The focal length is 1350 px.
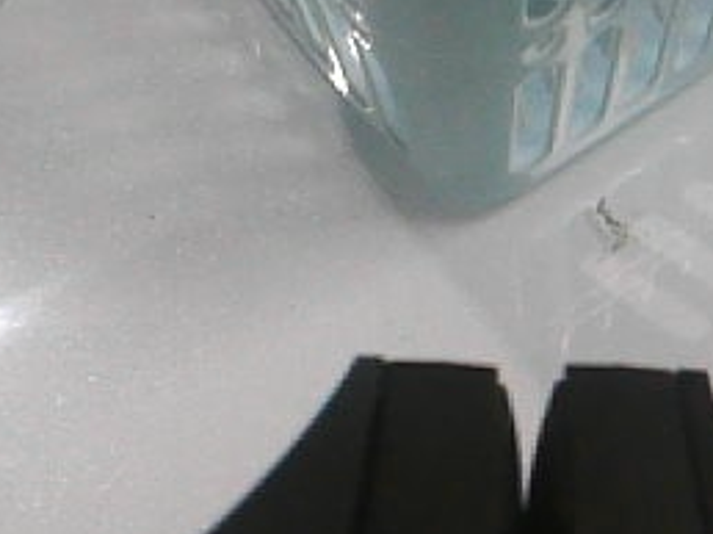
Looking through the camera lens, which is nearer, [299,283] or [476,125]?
[476,125]

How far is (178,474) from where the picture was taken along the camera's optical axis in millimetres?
373

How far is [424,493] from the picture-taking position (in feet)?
0.319

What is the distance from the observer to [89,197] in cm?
41.4

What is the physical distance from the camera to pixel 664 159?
0.397 metres

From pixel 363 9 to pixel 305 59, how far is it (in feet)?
0.388

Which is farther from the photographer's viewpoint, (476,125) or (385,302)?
(385,302)

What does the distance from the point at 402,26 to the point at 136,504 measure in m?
0.150

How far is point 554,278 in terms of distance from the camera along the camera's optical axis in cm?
38.5

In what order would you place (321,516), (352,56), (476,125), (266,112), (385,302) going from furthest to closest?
(266,112), (385,302), (352,56), (476,125), (321,516)

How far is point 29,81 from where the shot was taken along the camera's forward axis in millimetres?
435

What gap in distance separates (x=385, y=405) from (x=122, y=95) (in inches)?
13.14

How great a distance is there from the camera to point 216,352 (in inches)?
15.24

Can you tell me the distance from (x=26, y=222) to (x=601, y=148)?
0.558 ft

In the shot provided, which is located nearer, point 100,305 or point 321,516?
point 321,516

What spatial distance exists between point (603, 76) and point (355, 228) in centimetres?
8.7

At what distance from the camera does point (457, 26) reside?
291 mm

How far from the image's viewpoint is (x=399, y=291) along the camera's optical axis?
0.389 m

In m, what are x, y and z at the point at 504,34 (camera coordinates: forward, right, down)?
(0.296, 0.032, -0.051)

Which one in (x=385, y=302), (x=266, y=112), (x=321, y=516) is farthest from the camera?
(x=266, y=112)

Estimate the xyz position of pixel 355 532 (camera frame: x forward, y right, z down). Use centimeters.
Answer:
(9.2, 0.0, 1.7)

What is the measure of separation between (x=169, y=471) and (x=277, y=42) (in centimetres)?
13.9

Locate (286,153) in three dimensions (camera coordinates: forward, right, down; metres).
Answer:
(0.413, -0.021, -0.034)
